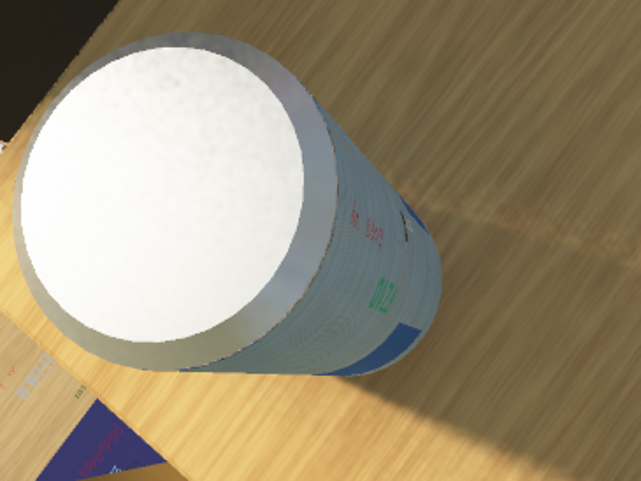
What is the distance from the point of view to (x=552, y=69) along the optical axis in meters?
0.264

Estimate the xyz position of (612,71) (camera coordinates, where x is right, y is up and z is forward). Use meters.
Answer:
(0.083, 0.048, 0.259)

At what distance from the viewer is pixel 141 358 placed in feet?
0.461

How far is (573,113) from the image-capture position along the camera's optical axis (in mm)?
261

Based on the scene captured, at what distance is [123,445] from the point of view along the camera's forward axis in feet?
3.540

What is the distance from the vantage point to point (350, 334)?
181 millimetres

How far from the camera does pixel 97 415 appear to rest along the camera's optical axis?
1.092m

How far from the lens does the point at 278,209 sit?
13.6 cm

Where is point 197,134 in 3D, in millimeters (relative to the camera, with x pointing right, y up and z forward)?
(-18, 16, 141)

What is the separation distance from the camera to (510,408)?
0.832 ft

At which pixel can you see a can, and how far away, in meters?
[216, 220], 0.138 meters
